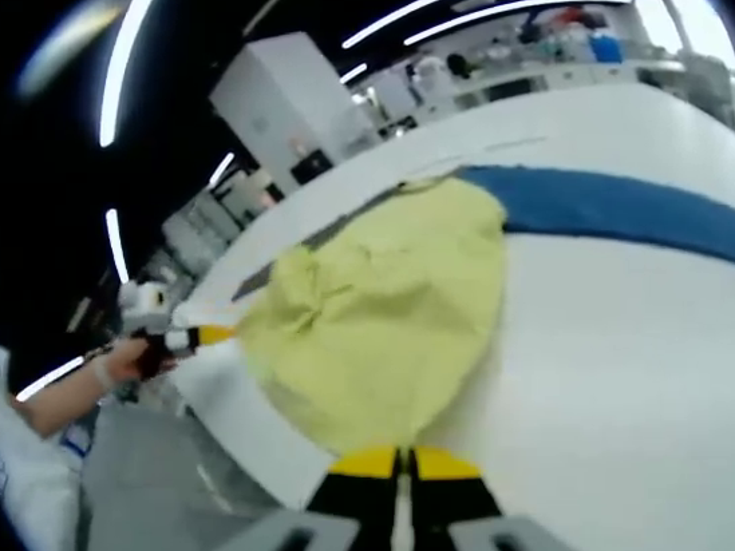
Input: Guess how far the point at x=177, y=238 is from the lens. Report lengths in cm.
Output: 457.0
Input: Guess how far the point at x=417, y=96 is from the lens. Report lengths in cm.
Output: 219.0
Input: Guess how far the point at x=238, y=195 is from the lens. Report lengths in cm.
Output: 492.8
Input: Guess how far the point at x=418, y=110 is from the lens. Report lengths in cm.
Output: 214.2
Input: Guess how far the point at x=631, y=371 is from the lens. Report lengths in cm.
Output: 9.1
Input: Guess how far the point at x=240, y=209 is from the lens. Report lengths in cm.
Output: 516.5
